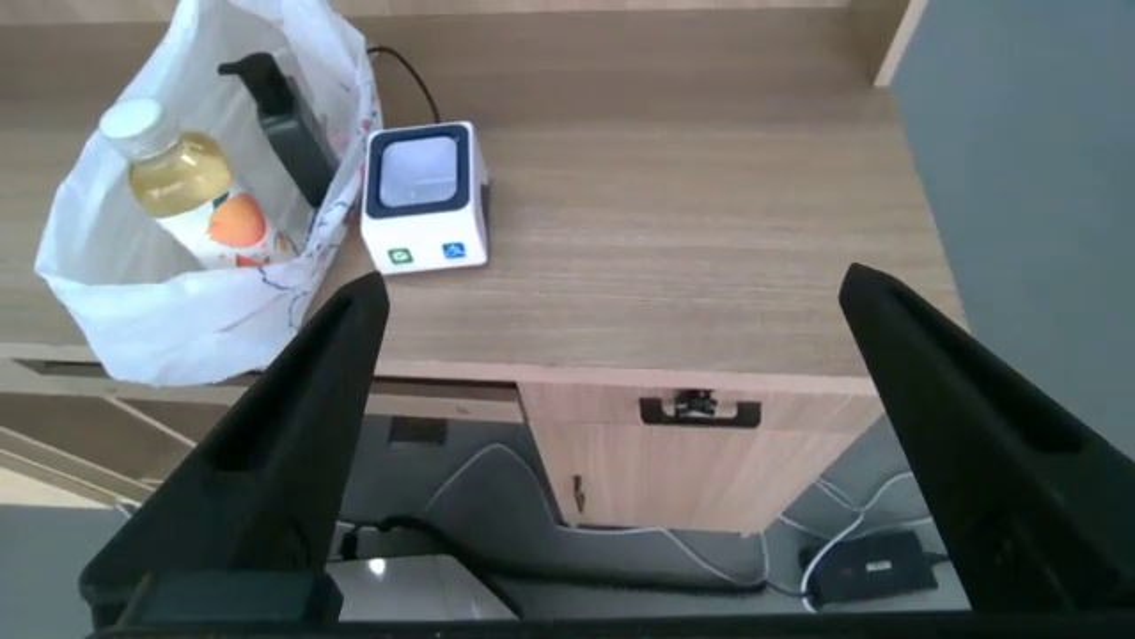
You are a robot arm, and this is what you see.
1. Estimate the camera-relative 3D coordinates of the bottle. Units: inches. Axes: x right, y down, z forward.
-9.9, -3.4, 15.0
